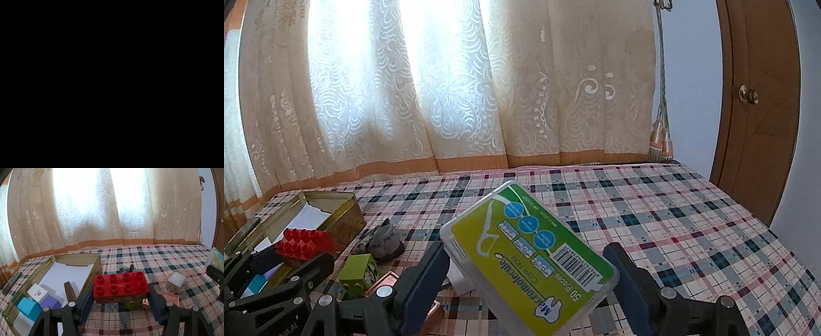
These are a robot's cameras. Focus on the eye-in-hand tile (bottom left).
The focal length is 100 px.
Check whether the width of the red studded brick located at column 120, row 284 is under 2.1 centimetres. Write 1 for yes and 0 for no. 0
what depth is the red studded brick located at column 120, row 284 at about 10.3 centimetres
If I'm looking through this camera, how far away is the green brick located at column 133, row 304? about 15.7 centimetres
What's the camera depth reading for the white plug adapter located at column 175, row 281? about 19.0 centimetres
